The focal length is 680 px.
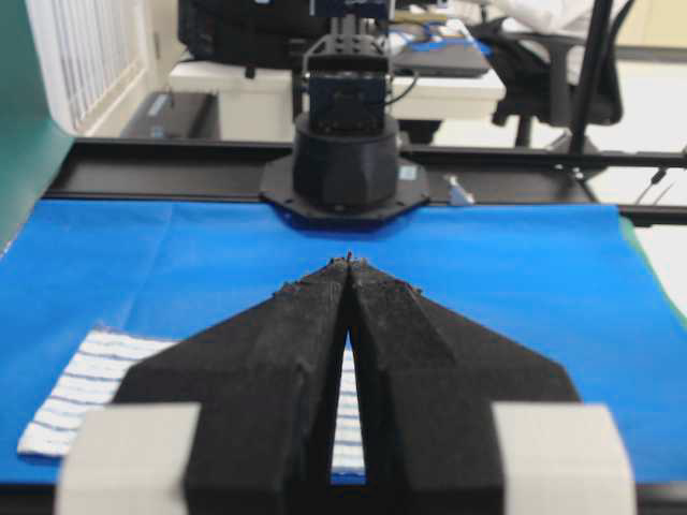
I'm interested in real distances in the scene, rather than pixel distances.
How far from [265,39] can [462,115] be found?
0.44 m

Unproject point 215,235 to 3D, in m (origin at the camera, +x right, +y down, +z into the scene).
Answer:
(-0.131, -0.020, 0.766)

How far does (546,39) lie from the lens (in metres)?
1.76

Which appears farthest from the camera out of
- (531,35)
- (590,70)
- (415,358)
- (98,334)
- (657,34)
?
(657,34)

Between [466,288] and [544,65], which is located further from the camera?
[544,65]

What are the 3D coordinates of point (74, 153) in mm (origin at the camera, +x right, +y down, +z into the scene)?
(-364, -141, 964)

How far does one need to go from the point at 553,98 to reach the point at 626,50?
2.62m

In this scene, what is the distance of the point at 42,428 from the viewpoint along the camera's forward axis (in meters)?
0.51

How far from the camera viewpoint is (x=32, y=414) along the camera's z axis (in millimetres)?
527

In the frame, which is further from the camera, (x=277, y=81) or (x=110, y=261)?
(x=277, y=81)

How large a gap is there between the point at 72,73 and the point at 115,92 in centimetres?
25.4

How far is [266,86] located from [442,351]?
4.634 ft

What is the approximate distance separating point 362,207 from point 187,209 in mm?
207

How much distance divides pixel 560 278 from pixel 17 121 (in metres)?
0.65

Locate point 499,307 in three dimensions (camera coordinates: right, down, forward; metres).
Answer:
(0.160, 0.052, 0.652)

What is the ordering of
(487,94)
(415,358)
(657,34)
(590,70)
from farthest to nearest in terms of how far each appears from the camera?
1. (657,34)
2. (487,94)
3. (590,70)
4. (415,358)

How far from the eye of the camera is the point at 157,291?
26.50 inches

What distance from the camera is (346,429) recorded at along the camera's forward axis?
501 millimetres

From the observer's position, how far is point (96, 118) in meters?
1.37

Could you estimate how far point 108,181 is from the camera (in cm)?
89.0

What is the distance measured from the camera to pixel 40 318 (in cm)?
63.3

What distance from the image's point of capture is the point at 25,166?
82.3 cm
